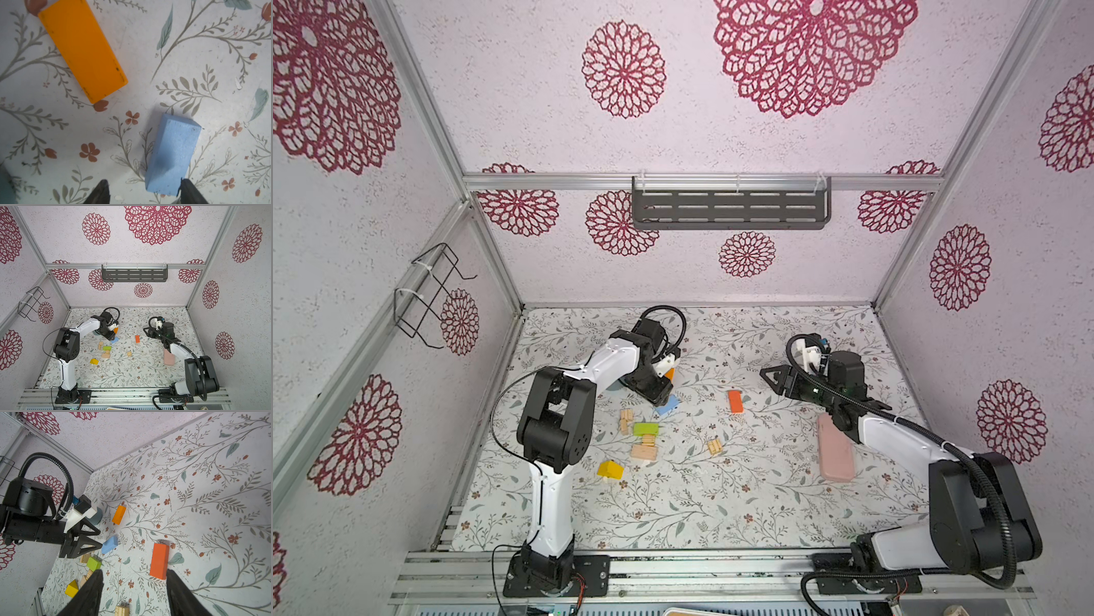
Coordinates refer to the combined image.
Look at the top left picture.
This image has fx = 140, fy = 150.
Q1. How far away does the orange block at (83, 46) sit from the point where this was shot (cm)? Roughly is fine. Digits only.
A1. 9

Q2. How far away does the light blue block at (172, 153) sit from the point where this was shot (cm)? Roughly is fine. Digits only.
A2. 11

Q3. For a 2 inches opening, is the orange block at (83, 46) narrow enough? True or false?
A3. True

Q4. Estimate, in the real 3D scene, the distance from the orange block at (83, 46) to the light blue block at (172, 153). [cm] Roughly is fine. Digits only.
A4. 9

